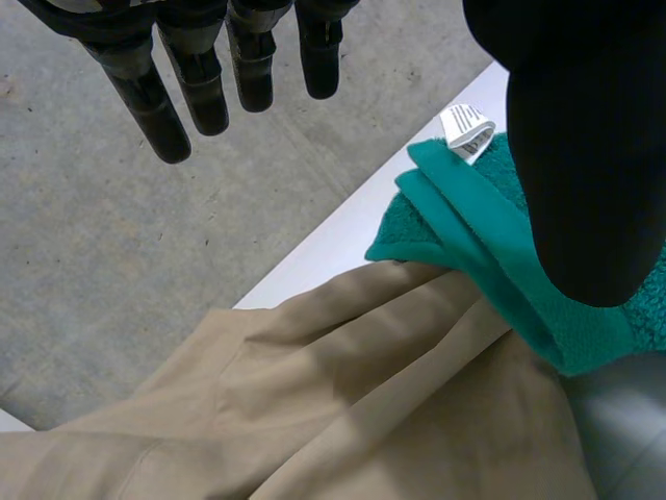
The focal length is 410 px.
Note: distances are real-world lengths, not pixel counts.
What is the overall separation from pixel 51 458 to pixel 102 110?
0.49 meters

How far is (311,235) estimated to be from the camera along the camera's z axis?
649 mm

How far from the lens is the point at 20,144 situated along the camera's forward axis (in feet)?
1.71

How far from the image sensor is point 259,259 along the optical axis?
0.64m

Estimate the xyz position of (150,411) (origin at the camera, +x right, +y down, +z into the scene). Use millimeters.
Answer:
(-102, 88, 225)

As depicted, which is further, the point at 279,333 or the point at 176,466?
the point at 279,333

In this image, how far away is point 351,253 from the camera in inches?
21.47

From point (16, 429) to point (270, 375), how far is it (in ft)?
1.81

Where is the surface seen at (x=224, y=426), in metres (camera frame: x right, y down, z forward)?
(-0.055, 0.087, 0.205)

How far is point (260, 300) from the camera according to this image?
0.60m

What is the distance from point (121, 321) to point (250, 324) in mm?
417

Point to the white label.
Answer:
[465, 123]

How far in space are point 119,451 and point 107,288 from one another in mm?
455

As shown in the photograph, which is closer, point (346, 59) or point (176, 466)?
point (176, 466)

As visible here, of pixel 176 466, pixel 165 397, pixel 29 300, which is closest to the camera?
pixel 176 466

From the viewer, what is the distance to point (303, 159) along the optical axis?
2.083 ft

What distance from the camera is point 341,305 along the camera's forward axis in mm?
232

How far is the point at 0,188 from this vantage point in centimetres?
52.4
